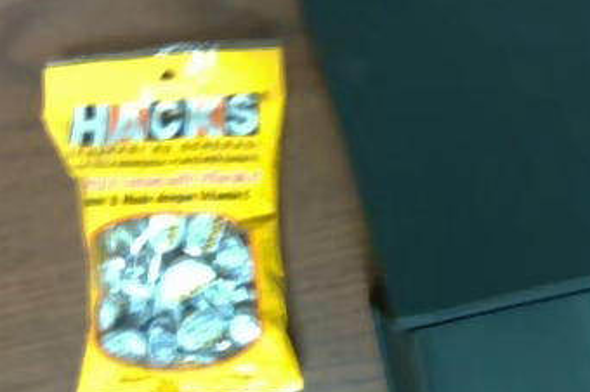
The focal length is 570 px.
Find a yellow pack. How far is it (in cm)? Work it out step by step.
Location: (162, 115)
Opposite edges: (83, 229), (276, 216)
Size in pixels = sqrt((276 - 83)^2 + (229 - 216)^2) = 193 px
Physical size: about 8.9 cm
Depth = focal length * physical size / size in pixels = 570 * 8.9 / 193 = 26.3 cm
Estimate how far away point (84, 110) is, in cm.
26.3
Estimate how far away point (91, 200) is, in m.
0.260
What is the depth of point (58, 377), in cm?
28.9
